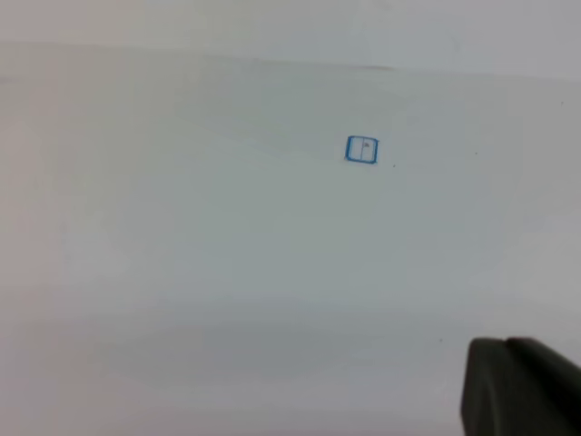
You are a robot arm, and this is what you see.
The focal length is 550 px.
- Where along the depth axis is the small blue-outlined square sticker, counting from the camera? No need to be exact.
- 19 inches
